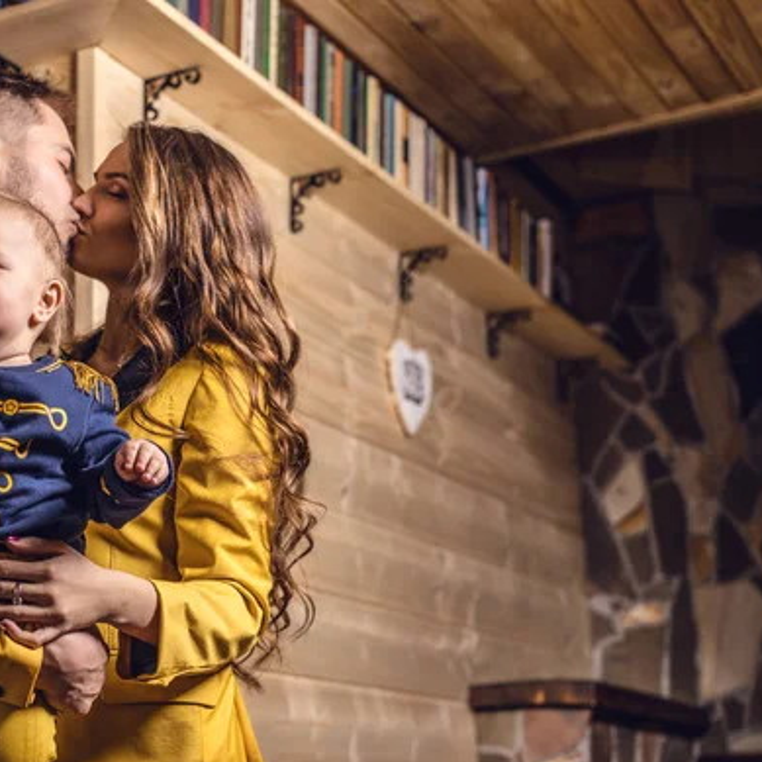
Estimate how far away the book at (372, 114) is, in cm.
361.1
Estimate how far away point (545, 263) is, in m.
4.516
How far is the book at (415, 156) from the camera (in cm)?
383.4
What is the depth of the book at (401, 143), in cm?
376.0
